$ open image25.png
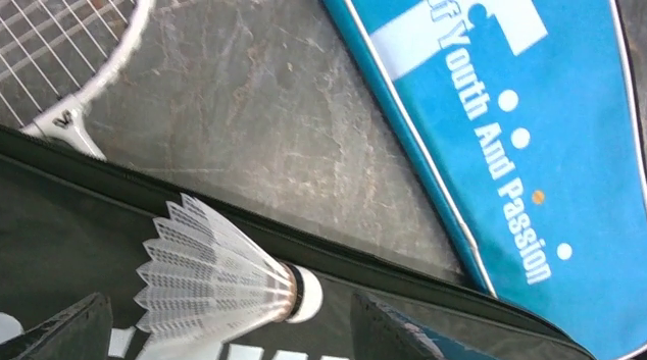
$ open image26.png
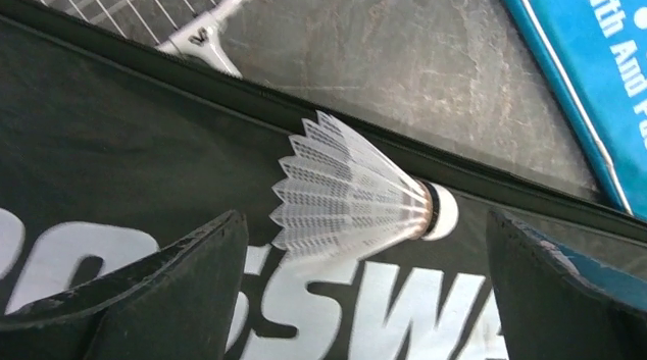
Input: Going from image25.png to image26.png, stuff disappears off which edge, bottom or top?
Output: Top.
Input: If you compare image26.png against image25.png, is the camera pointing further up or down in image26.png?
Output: Down.
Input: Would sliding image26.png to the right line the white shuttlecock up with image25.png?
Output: No.
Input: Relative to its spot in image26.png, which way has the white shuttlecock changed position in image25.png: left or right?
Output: Left.
